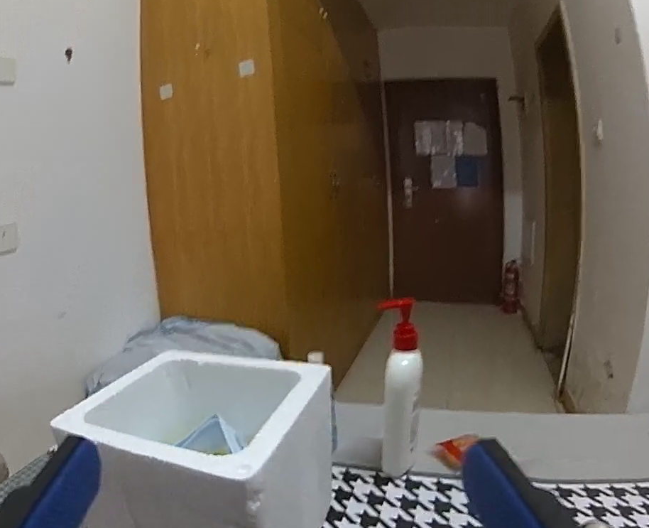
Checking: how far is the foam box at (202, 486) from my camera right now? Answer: 0.22 metres
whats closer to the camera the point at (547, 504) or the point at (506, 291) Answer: the point at (547, 504)
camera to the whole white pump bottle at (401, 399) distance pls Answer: 0.43 metres
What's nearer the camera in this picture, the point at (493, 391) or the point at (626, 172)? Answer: the point at (626, 172)
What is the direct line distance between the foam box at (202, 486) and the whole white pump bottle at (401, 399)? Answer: 0.25 metres
